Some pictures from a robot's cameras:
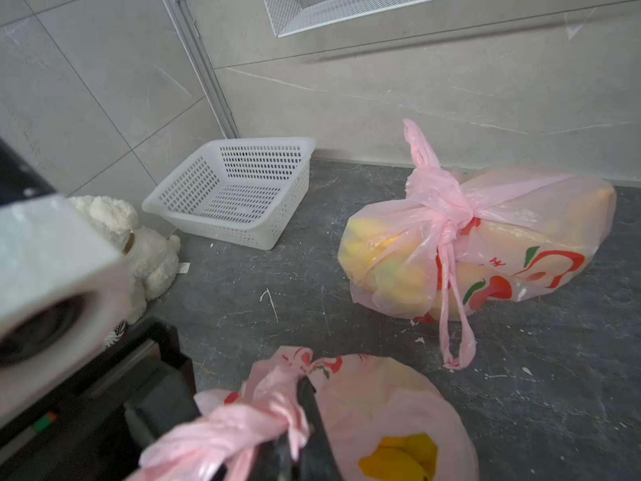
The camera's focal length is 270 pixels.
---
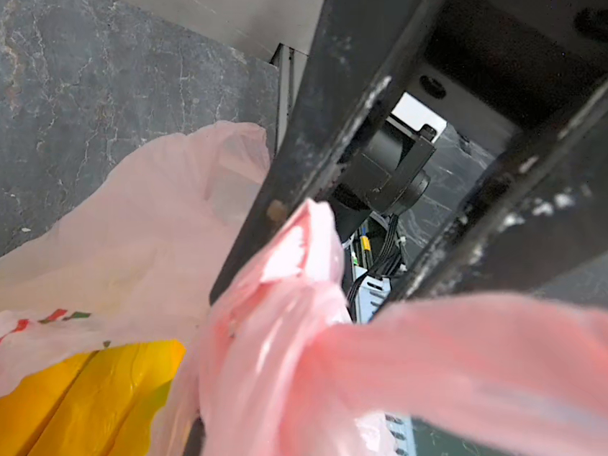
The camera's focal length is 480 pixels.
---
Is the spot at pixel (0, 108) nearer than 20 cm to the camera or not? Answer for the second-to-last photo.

No

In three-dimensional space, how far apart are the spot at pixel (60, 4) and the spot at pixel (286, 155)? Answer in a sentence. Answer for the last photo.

Going straight from the spot at pixel (60, 4) to the spot at pixel (286, 155) covers 56.1 cm.

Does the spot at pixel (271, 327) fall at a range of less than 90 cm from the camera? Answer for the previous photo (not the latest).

Yes

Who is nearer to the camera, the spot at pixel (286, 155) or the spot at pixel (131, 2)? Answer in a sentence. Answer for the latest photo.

When the spot at pixel (286, 155) and the spot at pixel (131, 2) are compared by distance to the camera, the closer is the spot at pixel (286, 155).

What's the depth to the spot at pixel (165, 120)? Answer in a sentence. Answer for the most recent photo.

As far as I can tell, the spot at pixel (165, 120) is 49.0 cm from the camera.

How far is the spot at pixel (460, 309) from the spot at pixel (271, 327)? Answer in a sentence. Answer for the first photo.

In the real scene, the spot at pixel (460, 309) and the spot at pixel (271, 327) are separated by 27.0 cm, point to point.

